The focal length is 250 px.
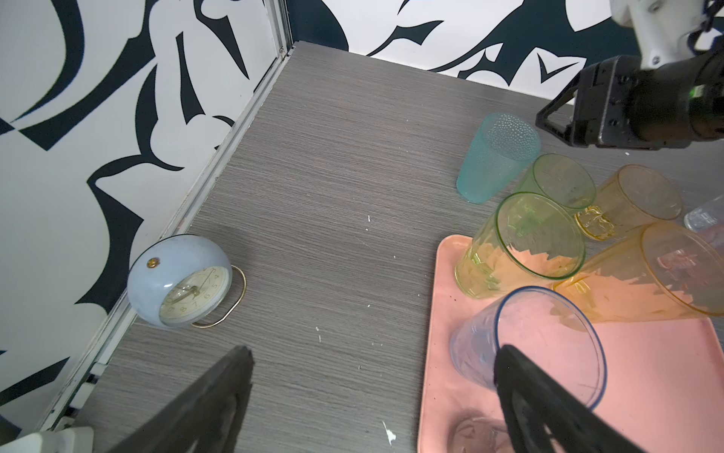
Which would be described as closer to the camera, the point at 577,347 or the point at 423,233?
the point at 577,347

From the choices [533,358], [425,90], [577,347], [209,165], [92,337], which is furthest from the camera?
[425,90]

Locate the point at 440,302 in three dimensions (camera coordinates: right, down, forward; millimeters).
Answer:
(94, 105, 338)

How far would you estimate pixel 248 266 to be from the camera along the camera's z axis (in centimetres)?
34.4

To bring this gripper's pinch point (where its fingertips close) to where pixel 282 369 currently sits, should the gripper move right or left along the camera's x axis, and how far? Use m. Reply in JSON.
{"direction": "left", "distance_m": 0.101}

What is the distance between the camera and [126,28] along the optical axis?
0.966 ft

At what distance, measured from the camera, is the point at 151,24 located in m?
0.32

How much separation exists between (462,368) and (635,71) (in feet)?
1.00

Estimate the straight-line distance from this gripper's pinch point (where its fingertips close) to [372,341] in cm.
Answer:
23.9

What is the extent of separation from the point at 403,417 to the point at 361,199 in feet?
0.89

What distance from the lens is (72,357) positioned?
1.032 feet

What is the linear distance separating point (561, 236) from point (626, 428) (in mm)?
241

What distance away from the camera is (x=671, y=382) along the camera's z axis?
31.7cm

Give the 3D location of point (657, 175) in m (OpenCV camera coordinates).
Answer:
(0.405, -0.056, 0.355)

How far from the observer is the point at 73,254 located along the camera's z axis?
29.4 centimetres

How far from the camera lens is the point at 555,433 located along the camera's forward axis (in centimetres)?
6.7

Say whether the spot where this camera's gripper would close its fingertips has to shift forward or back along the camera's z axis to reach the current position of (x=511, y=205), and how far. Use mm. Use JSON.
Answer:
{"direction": "forward", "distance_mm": 160}

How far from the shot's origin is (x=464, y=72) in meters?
0.59

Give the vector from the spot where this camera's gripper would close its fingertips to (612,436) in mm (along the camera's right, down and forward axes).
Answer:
(56, -4, -36)

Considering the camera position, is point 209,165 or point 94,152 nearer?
point 94,152

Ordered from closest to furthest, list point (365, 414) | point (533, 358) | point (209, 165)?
point (533, 358)
point (365, 414)
point (209, 165)

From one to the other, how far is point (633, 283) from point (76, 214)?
602 mm

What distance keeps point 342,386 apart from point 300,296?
0.11 metres

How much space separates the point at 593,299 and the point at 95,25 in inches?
24.43

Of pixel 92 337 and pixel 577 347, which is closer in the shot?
pixel 577 347

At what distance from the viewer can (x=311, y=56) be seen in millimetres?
572

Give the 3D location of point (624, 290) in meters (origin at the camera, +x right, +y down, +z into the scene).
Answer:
(0.262, 0.071, 0.261)
